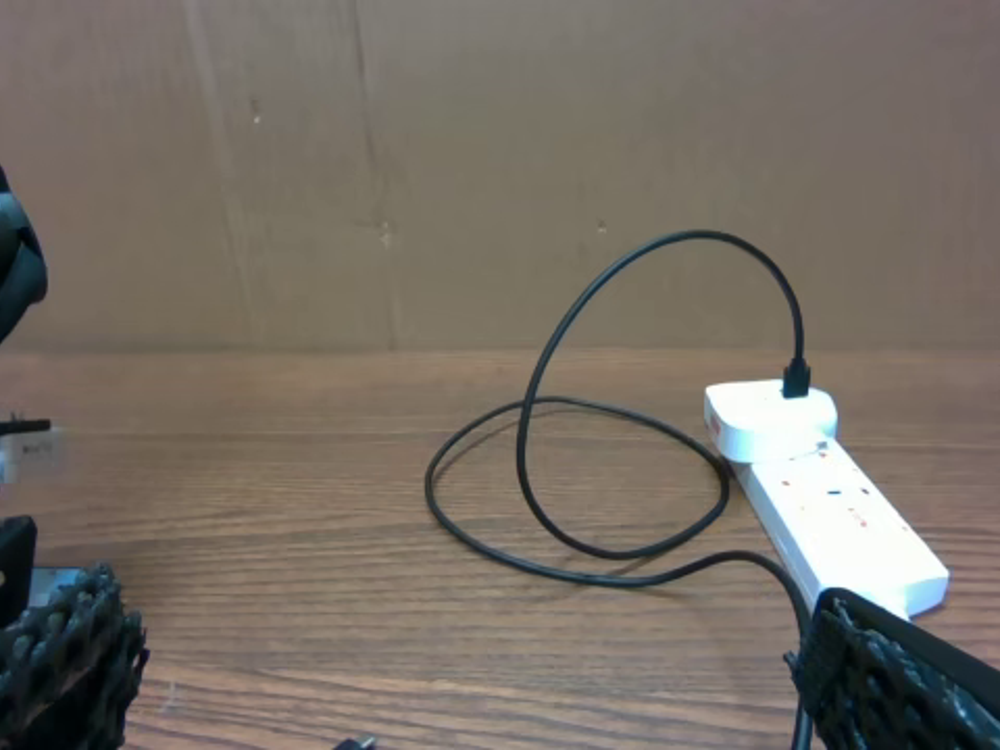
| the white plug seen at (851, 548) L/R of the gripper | right |
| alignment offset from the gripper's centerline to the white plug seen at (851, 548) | right 17.8 cm, then down 14.2 cm |
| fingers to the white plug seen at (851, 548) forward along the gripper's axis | 19.1 cm |
